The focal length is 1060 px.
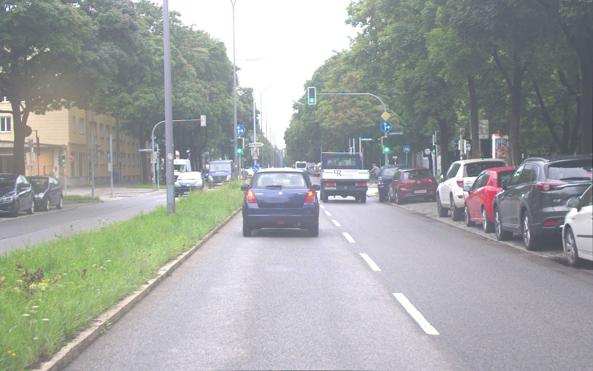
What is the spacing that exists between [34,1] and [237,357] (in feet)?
111

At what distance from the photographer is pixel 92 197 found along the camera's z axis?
5504 cm

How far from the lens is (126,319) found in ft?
33.6

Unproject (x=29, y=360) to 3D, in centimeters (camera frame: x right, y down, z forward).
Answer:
(-176, 118, 702)

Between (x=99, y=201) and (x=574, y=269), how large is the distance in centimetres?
4097

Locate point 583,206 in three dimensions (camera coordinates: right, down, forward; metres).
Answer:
(4.31, 0.37, 15.81)

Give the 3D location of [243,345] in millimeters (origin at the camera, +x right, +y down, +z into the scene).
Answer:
(-438, 1397, 9097)

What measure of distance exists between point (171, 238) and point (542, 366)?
1004 centimetres

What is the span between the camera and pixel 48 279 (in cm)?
1039

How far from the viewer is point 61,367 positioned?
24.8ft

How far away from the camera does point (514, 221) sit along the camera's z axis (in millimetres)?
21480

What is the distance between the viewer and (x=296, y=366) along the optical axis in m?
8.06

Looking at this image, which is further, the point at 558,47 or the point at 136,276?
the point at 558,47

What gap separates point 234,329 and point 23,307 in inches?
91.7

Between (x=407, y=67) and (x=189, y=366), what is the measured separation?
140 feet

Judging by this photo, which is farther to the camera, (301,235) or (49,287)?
(301,235)

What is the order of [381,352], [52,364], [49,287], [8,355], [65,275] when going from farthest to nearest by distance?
1. [65,275]
2. [49,287]
3. [381,352]
4. [52,364]
5. [8,355]

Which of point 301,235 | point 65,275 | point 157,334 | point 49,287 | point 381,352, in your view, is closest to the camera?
point 381,352

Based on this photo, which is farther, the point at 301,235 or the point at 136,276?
the point at 301,235

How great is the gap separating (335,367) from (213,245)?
12225mm

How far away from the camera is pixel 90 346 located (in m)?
8.55

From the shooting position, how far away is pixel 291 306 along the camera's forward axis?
11.7m

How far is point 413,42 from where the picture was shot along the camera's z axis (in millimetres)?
40323
